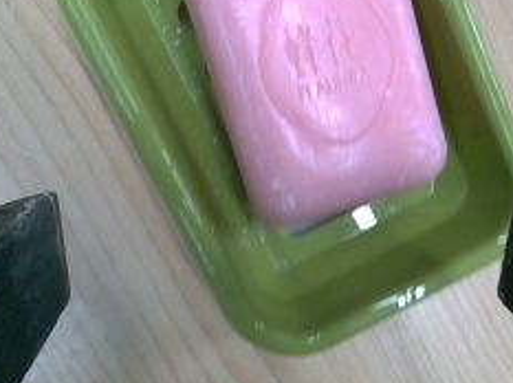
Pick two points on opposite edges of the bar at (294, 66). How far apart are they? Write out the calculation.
True size ≈ 5.1 cm
Endpoints: (215, 87), (418, 36)
Apparent size = √((418 - 215)² + (87 - 36)²) = 209 px
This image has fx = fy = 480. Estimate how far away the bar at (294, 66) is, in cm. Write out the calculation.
Distance from the camera = focal length · true size / apparent size = 480 · 5.1 / 209 = 11.7 cm
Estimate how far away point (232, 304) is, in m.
0.13
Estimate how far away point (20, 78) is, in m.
0.15
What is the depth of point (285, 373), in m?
0.17
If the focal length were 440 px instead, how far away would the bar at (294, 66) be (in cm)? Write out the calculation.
Distance from the camera = focal length · true size / apparent size = 440 · 5.1 / 209 = 10.7 cm
